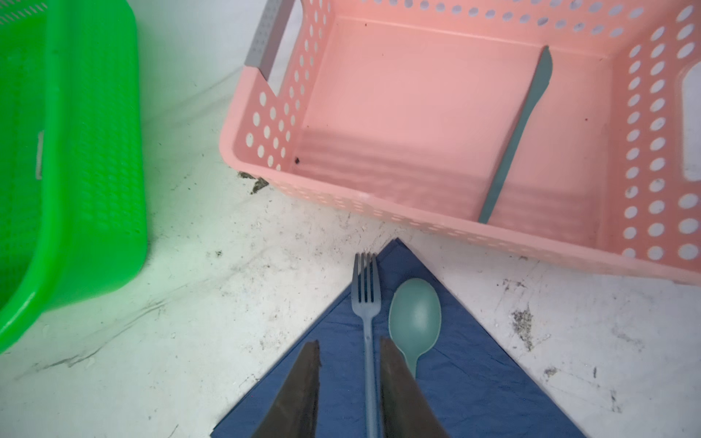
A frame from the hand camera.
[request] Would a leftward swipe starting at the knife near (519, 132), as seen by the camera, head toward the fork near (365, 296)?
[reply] yes
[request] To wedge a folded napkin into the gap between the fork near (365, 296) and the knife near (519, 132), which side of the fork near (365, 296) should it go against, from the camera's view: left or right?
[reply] right
